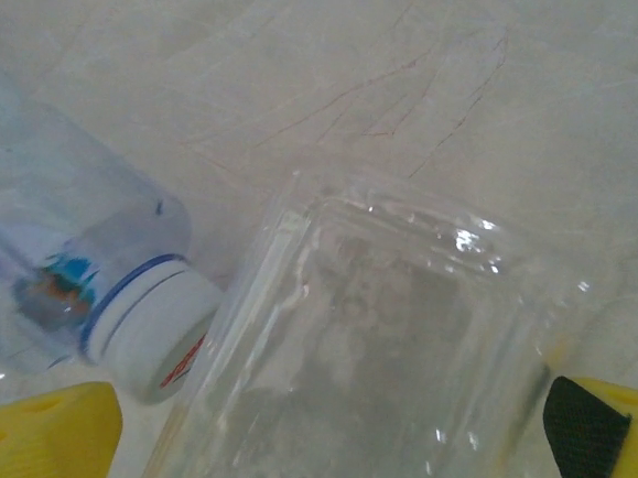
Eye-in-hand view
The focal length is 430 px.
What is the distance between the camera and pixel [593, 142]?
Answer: It's 116 mm away.
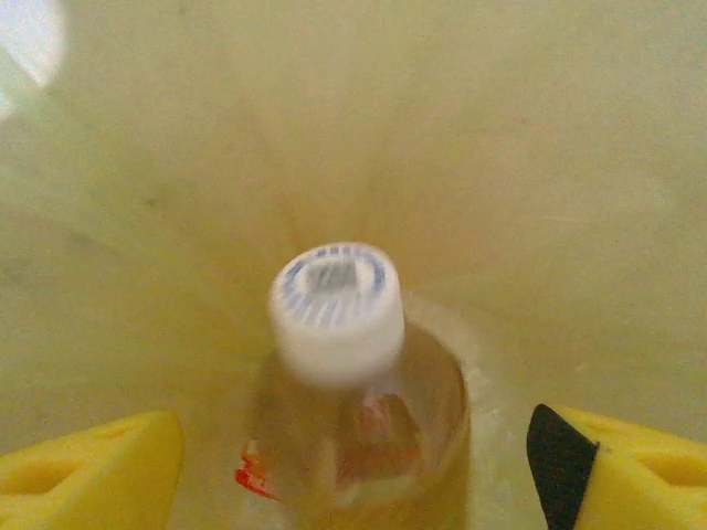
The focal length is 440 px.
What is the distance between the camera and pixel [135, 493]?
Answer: It's 75 mm away.
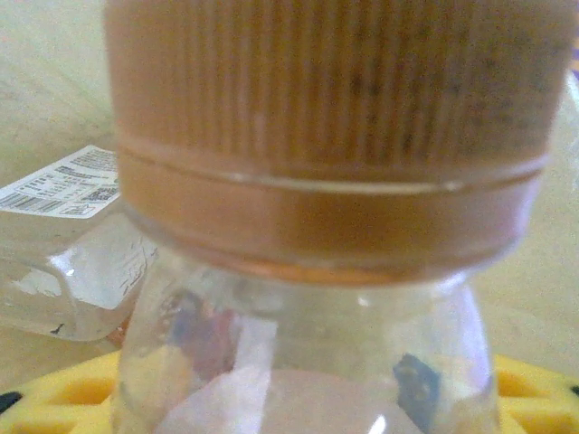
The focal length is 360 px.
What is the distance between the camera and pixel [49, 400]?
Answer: It's 62 mm away.
